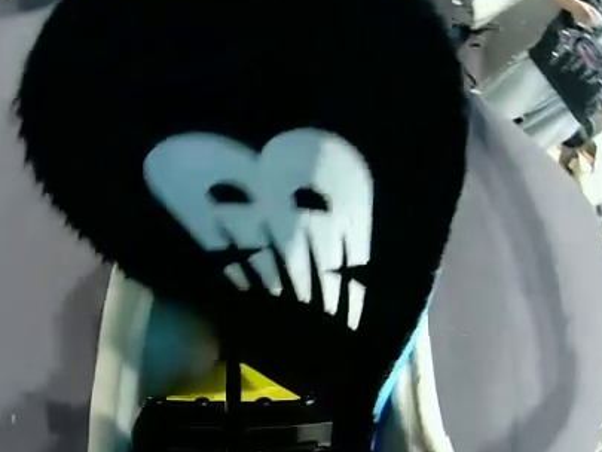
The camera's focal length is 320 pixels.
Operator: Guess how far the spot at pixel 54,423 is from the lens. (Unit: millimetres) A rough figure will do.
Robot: 87 millimeters
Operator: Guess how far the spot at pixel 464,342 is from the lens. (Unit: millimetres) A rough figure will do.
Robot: 185 millimeters
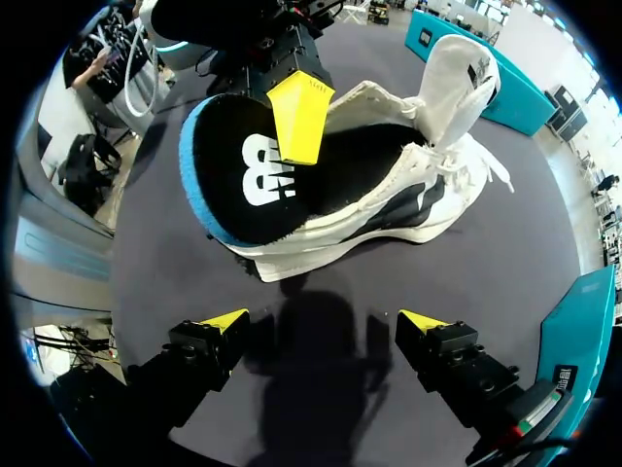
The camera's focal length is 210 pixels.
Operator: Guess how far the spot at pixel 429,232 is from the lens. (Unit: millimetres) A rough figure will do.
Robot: 180 millimeters
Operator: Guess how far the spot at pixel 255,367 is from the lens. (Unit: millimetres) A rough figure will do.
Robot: 156 millimeters
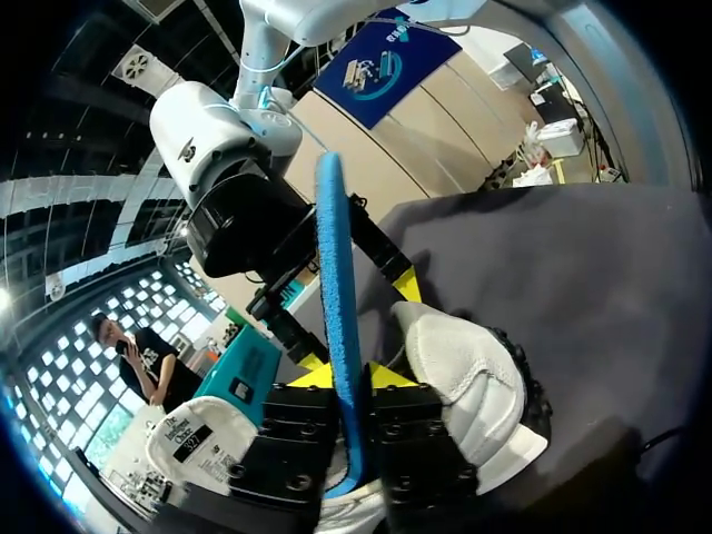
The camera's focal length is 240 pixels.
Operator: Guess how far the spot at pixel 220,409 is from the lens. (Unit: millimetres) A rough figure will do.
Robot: 122 millimeters
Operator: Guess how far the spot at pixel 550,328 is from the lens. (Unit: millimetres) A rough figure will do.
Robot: 131 millimeters
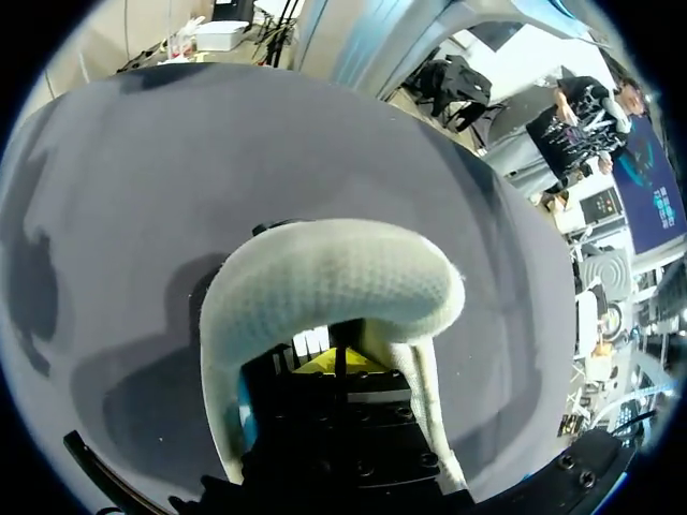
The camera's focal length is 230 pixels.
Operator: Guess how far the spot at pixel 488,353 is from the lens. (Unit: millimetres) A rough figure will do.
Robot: 192 millimeters
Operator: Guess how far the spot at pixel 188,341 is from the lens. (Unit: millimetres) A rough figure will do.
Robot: 108 millimeters
